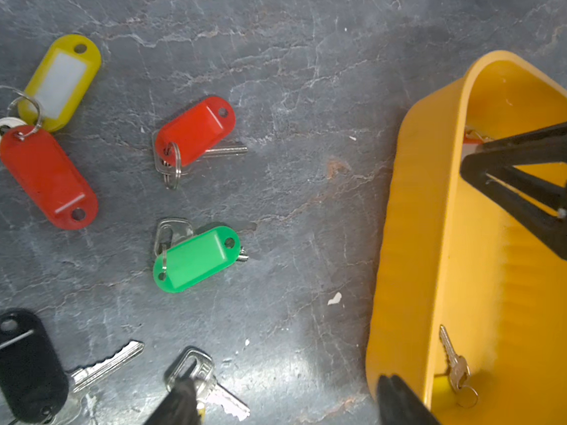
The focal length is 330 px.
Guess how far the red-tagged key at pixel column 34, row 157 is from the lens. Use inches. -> 5.8 inches
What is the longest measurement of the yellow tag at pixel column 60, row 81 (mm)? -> 40 millimeters
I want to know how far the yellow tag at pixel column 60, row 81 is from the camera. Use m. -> 0.155 meters
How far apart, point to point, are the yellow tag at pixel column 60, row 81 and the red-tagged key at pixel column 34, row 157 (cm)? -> 3.6 centimeters
